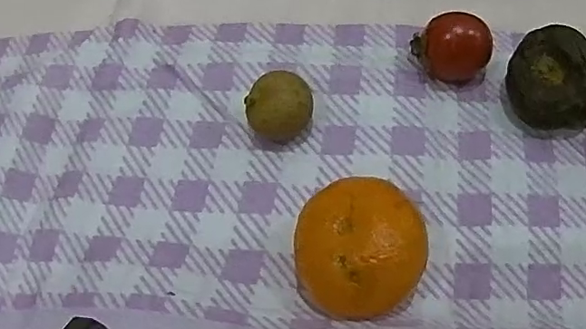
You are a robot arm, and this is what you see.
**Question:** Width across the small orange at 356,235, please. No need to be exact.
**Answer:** 4 centimetres

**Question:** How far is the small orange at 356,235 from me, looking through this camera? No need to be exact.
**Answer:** 16 centimetres

